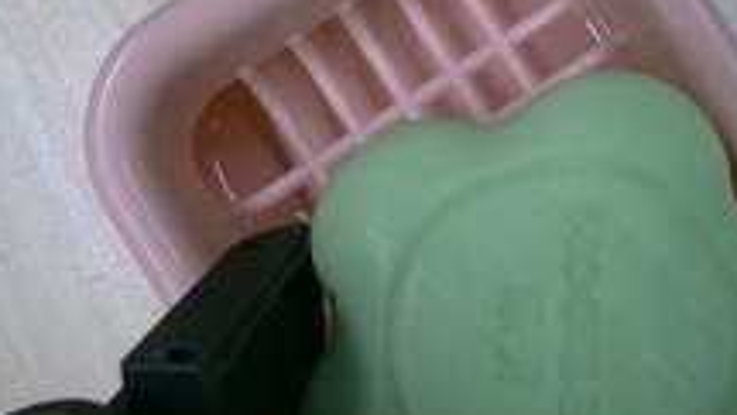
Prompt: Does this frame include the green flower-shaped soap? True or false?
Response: True.

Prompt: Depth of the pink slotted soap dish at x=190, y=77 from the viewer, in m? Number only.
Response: 0.108

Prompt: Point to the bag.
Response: Not visible.

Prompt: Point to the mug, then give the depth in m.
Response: Mug not found.

